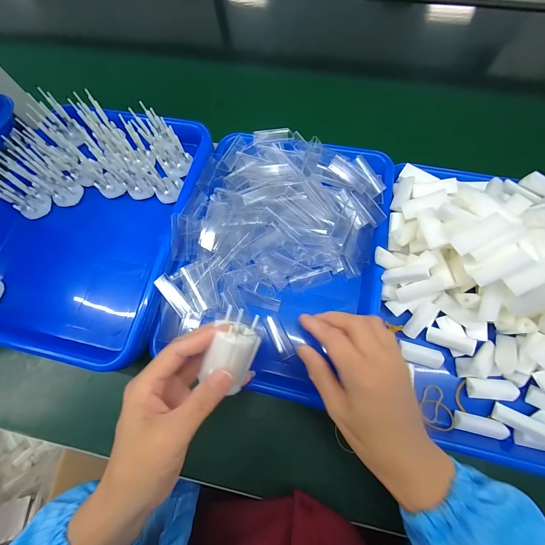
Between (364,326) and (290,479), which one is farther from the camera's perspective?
(290,479)

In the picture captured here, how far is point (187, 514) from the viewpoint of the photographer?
0.804ft

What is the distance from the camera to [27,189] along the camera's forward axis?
34.7cm

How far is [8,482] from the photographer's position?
0.659 metres

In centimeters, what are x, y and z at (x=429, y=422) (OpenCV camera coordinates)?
(16.7, 16.0, 28.7)

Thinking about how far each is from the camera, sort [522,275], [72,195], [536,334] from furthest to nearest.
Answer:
[72,195], [536,334], [522,275]

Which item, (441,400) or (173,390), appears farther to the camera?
(441,400)

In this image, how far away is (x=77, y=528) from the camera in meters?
0.188

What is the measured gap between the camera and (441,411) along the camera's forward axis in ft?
0.962

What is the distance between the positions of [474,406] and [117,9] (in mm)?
2197

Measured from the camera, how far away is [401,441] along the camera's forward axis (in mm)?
202

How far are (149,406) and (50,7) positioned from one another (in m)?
2.217

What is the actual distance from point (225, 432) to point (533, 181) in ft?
1.559

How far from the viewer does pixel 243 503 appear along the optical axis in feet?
0.918

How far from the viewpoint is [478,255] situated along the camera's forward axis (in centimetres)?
25.6

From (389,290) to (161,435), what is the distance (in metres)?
0.265

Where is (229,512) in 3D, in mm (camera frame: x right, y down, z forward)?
(-43, 244, 273)

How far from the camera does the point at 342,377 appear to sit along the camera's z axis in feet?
0.732

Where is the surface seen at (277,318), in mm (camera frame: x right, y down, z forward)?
(6, 57, 333)

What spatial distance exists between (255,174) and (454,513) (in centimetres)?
35.9

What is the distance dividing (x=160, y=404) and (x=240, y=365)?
0.223 ft

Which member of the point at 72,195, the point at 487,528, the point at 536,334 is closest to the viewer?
the point at 487,528
